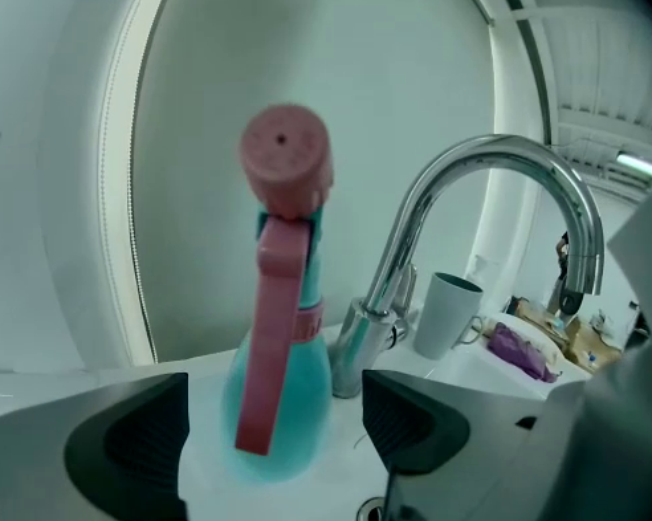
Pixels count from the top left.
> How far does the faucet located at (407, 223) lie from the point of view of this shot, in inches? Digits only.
6.0
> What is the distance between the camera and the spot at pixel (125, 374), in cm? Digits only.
13.4
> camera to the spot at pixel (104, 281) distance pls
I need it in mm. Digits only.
149
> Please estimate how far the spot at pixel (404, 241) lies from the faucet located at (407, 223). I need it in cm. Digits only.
1.5
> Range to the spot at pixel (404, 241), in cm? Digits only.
15.7
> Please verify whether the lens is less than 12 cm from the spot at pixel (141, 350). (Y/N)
N
